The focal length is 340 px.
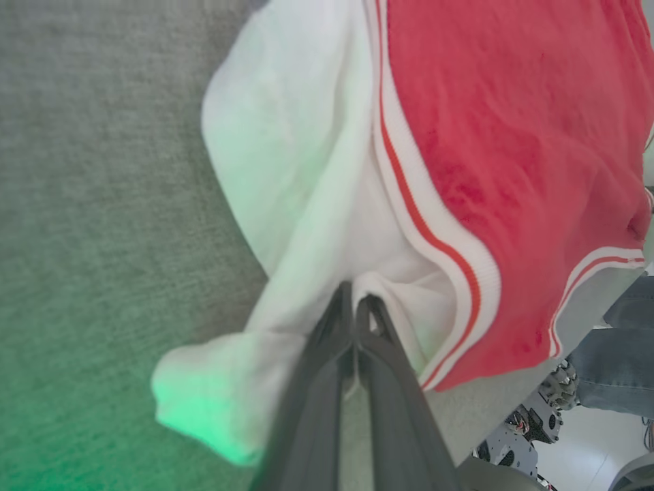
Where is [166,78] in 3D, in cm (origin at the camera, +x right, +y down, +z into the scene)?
(-4.0, -4.1, 8.5)

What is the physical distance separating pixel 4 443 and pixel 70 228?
45 mm

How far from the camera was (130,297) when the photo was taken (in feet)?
0.270

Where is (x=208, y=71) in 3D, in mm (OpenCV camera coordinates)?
(-32, -46, 90)

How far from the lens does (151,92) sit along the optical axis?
83 millimetres

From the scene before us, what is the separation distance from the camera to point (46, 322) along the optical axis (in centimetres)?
7.4

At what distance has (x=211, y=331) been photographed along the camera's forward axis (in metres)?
0.093

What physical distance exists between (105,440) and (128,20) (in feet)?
0.324

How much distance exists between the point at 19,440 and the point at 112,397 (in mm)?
18

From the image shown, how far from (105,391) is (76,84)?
0.069m

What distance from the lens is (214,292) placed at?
93 millimetres

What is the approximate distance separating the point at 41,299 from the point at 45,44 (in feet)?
0.176

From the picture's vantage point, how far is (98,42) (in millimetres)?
77

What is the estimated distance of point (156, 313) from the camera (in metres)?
0.085

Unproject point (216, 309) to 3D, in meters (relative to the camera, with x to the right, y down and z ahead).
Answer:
(-0.030, 0.017, 0.094)

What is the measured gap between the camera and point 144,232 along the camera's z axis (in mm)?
83

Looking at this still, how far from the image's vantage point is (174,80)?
0.086 m
